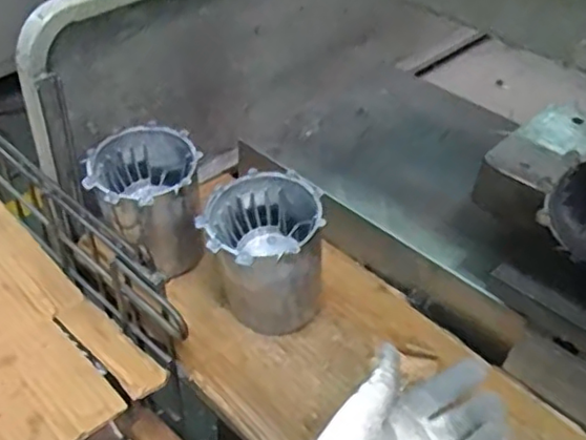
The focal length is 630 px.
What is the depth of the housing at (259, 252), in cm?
54.3
